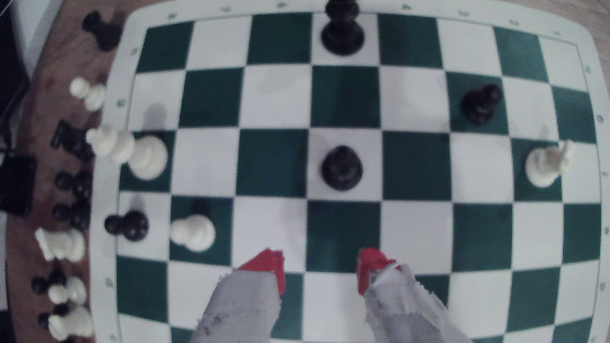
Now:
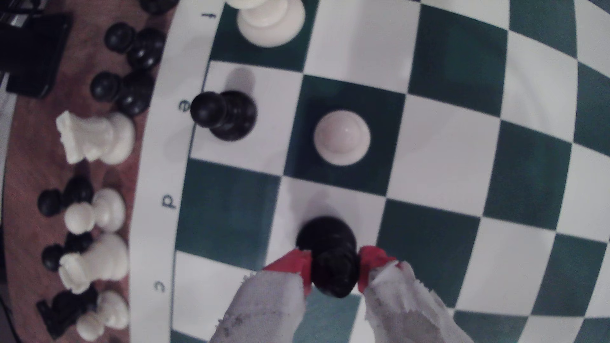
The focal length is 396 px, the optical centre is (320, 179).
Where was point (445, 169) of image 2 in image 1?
[267, 243]
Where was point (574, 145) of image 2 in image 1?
[381, 203]
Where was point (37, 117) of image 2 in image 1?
[24, 230]
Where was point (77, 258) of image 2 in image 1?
[59, 319]
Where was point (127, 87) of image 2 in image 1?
[74, 212]
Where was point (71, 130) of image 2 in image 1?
[45, 240]
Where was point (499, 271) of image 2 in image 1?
[329, 310]
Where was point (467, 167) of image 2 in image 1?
[283, 239]
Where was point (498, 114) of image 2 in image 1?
[302, 197]
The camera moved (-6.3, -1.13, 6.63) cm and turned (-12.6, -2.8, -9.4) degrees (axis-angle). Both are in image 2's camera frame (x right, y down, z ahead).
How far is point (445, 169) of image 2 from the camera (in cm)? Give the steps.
In image 1: (267, 243)
Lens distortion: too large to triangulate
Depth: about 13.4 cm
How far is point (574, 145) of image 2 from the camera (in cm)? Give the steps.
In image 1: (381, 203)
Lens distortion: too large to triangulate
Depth: about 12.8 cm
